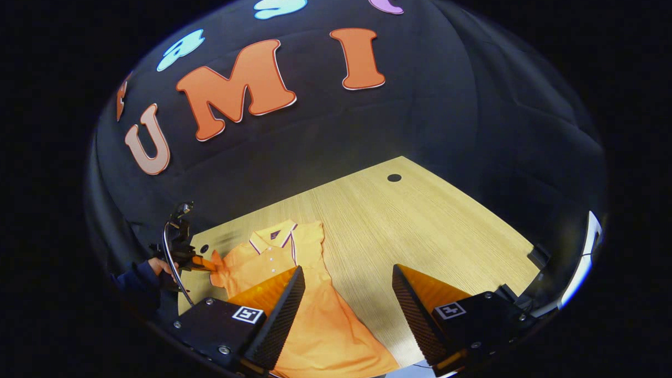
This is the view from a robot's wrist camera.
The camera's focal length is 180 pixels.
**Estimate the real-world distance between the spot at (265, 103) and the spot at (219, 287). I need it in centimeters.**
64.0 centimetres

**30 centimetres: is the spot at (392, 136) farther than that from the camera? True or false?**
true

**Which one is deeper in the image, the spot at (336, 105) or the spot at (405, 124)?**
the spot at (405, 124)

